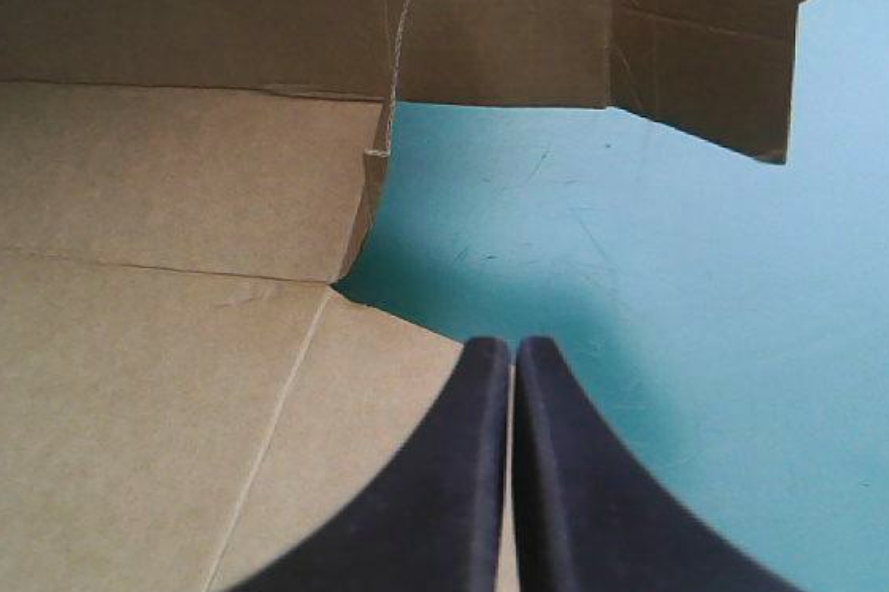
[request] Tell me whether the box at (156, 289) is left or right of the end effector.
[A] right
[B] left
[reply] B
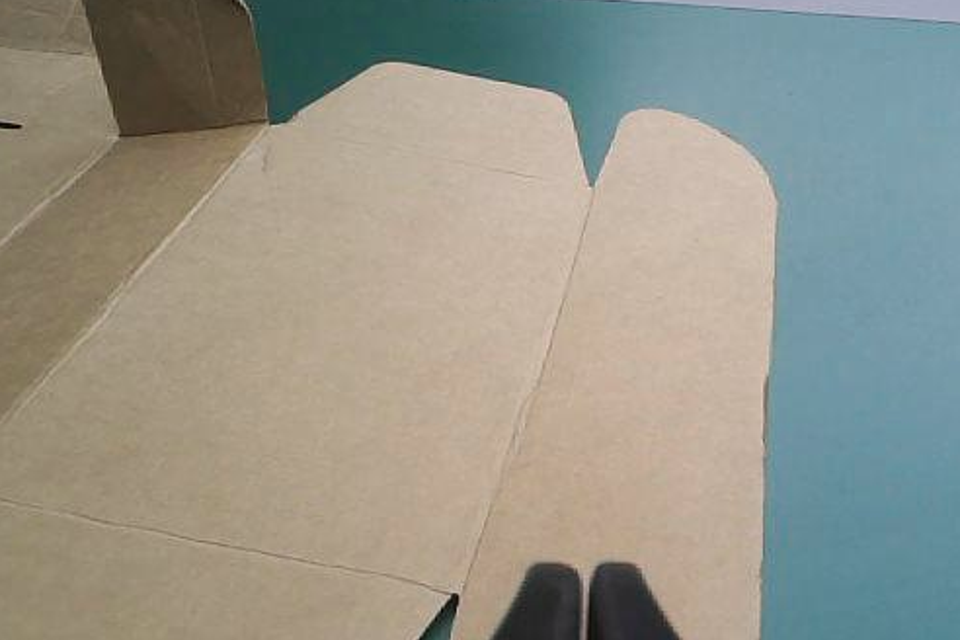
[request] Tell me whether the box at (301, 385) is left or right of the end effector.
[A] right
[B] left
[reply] B
